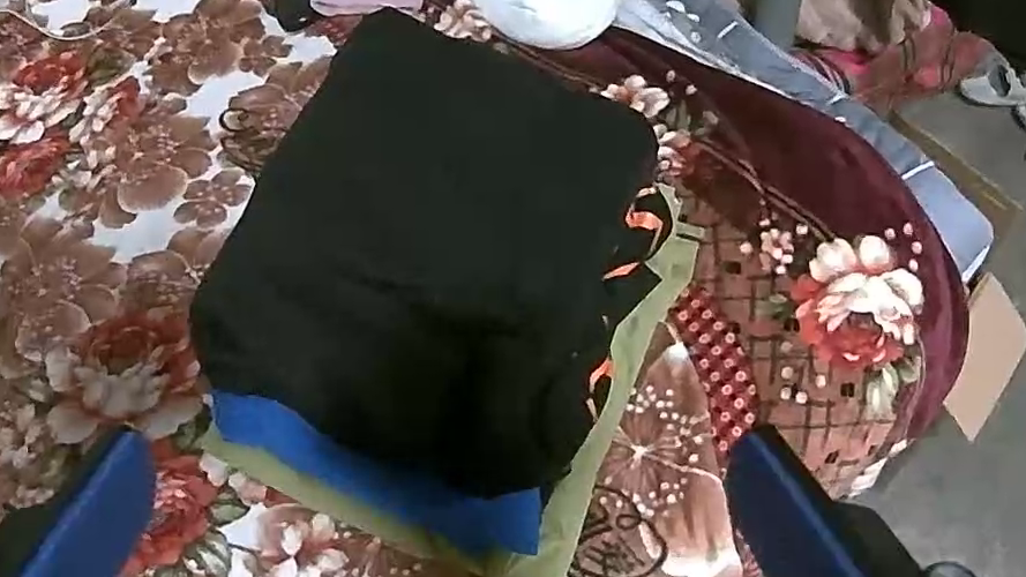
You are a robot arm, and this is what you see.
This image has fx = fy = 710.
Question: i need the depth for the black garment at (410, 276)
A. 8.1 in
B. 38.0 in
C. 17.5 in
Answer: C.

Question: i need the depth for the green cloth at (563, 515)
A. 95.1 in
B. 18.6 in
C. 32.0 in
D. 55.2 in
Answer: B.

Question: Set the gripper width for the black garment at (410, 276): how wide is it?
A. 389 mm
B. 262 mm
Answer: B.

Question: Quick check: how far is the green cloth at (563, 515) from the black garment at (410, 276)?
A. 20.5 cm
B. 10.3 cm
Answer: A.

